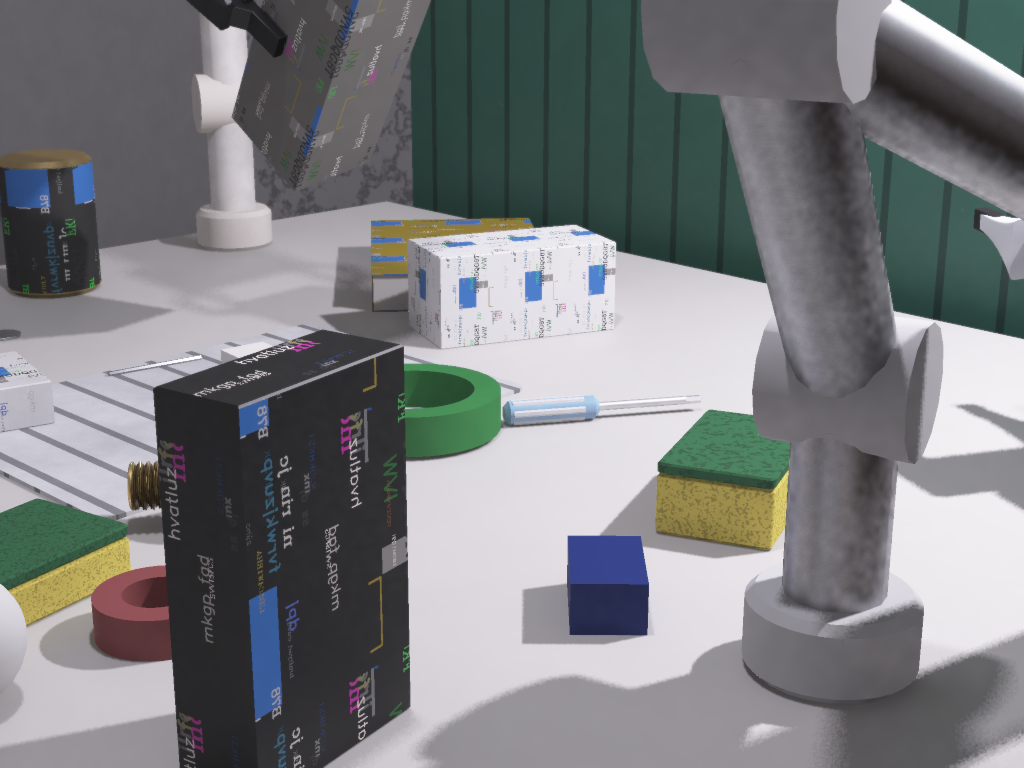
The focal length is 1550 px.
Is it the sponge seen at (724, 483) or the box seen at (286, 551) that's farther from the camera? sponge
Is it the spot at (275, 410) or the spot at (43, 98) that's farther from the camera? spot at (43, 98)
Is it the spot at (391, 177) or the spot at (243, 755) that's farther from the camera? spot at (391, 177)
Is it the spot at (10, 572) or the spot at (281, 152) that's farther from the camera? spot at (281, 152)
How far is the spot at (723, 288) from me, looking through this camera? I need it in centimetres. Round it. Just the number. 129
